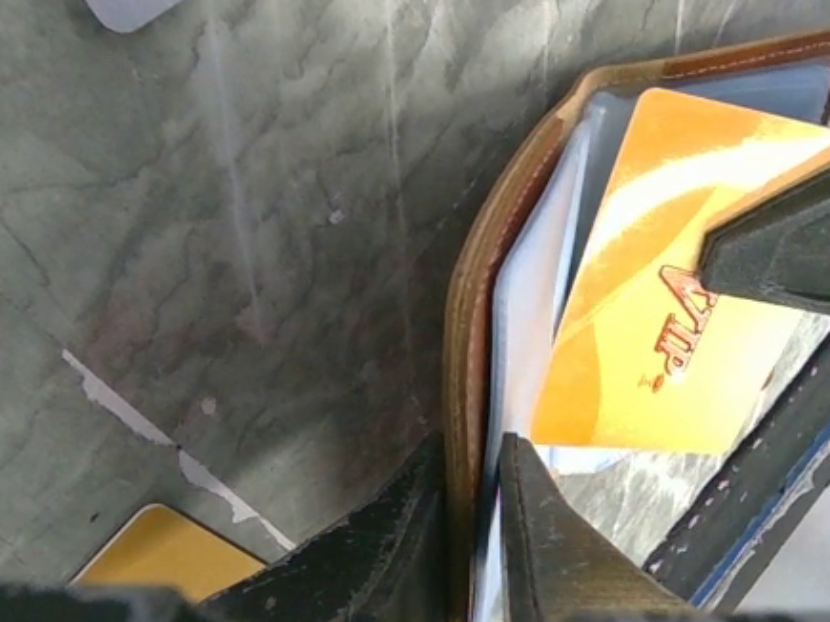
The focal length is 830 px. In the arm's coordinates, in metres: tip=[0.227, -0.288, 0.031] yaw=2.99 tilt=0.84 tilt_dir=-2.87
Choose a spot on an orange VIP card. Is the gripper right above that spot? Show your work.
Orange VIP card: at (664, 359)
Where the gripper would land: (399, 397)
Offset right in the picture ≈ 0.055 m
Offset up in the picture ≈ -0.005 m (as if seen from straight overhead; perspective puts the point's pixel above the landing spot)
Picture right, in the arm's axes = (cos(yaw), sin(yaw)) = (cos(2.99), sin(2.99)) = (-0.989, 0.151)
Picture up, in the arm's axes = (-sin(yaw), cos(yaw)) = (-0.151, -0.989)
Move = offset right × picture right + offset up × picture up = 0.055 × (-0.989, 0.151) + (-0.005) × (-0.151, -0.989) = (-0.054, 0.013) m
New position = tip + move = (0.227, -0.288) + (-0.054, 0.013) = (0.173, -0.275) m
Distance to move = √((-0.054)² + 0.013²) = 0.056 m
Lined up (within 0.02 m)? 0.056 ≥ 0.02, so no
